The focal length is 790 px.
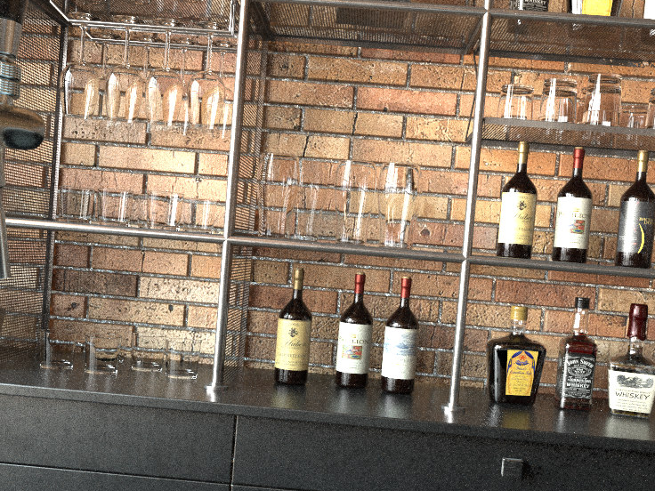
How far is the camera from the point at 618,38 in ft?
6.52

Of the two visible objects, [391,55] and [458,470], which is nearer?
[458,470]

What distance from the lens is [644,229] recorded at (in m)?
1.94

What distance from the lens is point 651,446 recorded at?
5.44 feet

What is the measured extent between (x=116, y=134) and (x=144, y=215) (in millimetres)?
311

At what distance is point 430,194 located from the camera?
7.29ft

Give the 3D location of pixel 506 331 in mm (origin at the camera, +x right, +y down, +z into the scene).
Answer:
(504, 241, 2203)

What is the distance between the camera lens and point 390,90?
87.2 inches

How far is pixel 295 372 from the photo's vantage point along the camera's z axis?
1.98m

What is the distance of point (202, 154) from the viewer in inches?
87.9

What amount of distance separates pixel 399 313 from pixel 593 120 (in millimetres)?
667

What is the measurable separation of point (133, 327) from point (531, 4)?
1.37 metres

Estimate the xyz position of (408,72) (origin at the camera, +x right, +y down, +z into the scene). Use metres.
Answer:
(0.23, -0.48, 2.23)

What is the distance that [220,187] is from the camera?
2.23 m

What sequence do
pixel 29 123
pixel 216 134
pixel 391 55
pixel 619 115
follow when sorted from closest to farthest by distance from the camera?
pixel 29 123, pixel 619 115, pixel 216 134, pixel 391 55

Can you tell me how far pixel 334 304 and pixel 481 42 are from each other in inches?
32.1

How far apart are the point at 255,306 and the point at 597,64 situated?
1.16 meters

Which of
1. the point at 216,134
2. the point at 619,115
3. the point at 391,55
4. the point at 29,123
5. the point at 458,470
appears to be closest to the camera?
the point at 29,123

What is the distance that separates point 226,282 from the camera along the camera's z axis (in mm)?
1863

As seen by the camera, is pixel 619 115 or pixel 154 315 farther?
pixel 154 315

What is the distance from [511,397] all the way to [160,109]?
1111mm

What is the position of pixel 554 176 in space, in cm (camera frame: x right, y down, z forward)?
(63, -19, 221)

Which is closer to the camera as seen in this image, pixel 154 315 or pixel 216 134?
pixel 216 134
